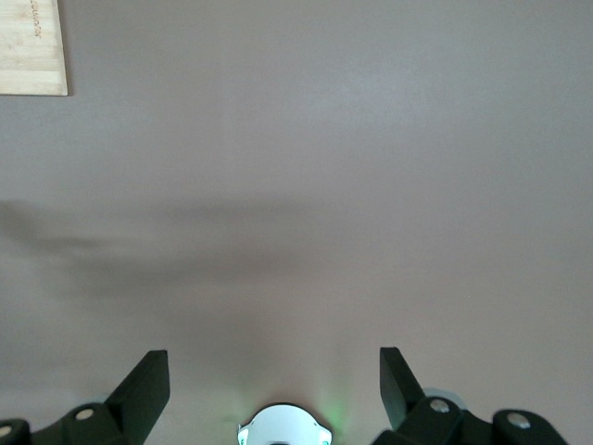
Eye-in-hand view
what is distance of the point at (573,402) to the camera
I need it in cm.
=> 67.7cm
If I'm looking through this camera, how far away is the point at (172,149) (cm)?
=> 60.7cm
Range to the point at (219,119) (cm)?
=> 59.2cm
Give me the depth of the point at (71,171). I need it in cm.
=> 62.4cm
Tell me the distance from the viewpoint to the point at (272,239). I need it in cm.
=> 63.4cm
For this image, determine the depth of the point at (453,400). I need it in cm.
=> 68.9cm
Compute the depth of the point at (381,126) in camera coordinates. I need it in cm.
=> 58.3cm
